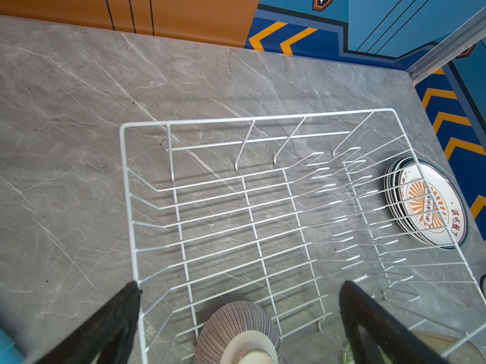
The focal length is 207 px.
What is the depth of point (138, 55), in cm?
38.8
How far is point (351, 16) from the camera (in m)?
0.48
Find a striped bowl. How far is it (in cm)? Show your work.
Pixel: (237, 321)
Edge pixels: (200, 332), (277, 332)
Apparent span = 277 - 200 = 77 px
True span ≈ 9.7 cm
Distance from the camera = focal length · true span / apparent span = 207 · 9.7 / 77 = 26.1 cm
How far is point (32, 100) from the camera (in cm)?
31.2
